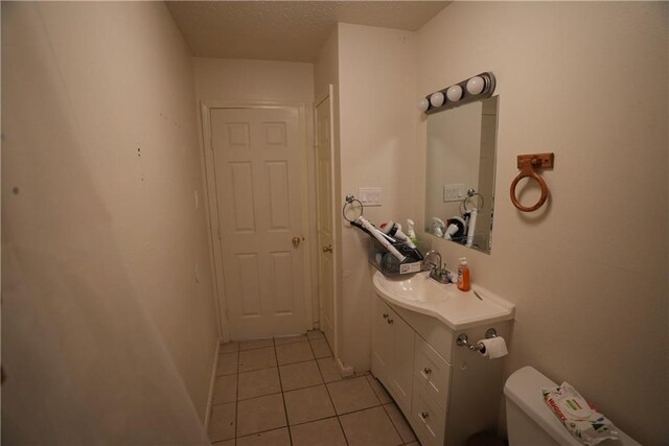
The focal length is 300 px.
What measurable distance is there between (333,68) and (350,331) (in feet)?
5.94

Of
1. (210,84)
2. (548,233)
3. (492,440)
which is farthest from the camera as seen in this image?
(210,84)

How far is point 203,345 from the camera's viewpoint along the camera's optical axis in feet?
6.39

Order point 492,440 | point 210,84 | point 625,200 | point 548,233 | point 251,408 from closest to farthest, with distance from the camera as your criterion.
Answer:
point 625,200 < point 548,233 < point 492,440 < point 251,408 < point 210,84

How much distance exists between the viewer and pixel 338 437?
171cm

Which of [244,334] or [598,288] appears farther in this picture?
[244,334]

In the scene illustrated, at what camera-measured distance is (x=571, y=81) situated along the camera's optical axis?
1.06 metres

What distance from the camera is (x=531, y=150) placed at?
1218 millimetres

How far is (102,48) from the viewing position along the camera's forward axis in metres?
0.89

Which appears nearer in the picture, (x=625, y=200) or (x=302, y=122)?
(x=625, y=200)

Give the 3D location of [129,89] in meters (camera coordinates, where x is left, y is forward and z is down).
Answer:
(0.73, 1.05, -0.48)

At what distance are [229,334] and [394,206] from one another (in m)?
1.89

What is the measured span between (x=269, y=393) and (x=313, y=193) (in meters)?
1.57

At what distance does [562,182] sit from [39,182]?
1.49 meters

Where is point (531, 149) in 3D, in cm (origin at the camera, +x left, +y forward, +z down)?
(-81, 122, -30)

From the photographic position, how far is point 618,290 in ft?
3.18

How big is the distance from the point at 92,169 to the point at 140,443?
25.9 inches

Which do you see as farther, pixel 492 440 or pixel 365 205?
pixel 365 205

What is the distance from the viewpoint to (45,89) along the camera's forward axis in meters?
0.53

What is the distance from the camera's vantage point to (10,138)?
0.46 metres

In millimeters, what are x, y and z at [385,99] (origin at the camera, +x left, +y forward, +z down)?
(-329, 1922, -800)

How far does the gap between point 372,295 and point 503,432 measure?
101 cm

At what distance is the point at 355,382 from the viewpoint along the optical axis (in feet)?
7.04
